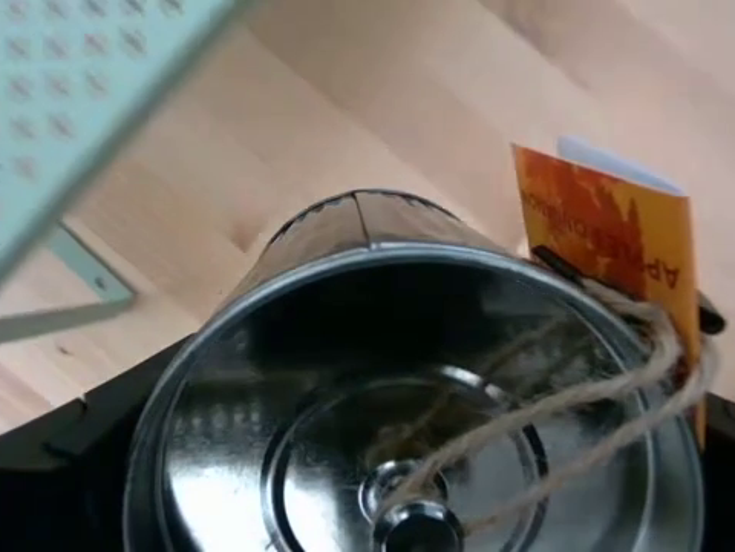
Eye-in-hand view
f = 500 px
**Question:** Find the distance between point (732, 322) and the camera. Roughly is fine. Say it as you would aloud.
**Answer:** twenty-eight centimetres

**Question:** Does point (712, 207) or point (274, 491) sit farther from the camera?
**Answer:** point (712, 207)

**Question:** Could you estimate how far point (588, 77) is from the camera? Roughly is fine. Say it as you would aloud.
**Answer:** twenty-eight centimetres

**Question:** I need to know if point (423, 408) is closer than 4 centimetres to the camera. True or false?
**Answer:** false

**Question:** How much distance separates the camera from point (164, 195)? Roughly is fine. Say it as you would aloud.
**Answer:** twenty-seven centimetres

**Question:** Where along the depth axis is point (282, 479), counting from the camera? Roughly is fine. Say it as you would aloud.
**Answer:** eight centimetres

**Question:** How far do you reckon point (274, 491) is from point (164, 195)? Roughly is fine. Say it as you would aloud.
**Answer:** twenty-three centimetres

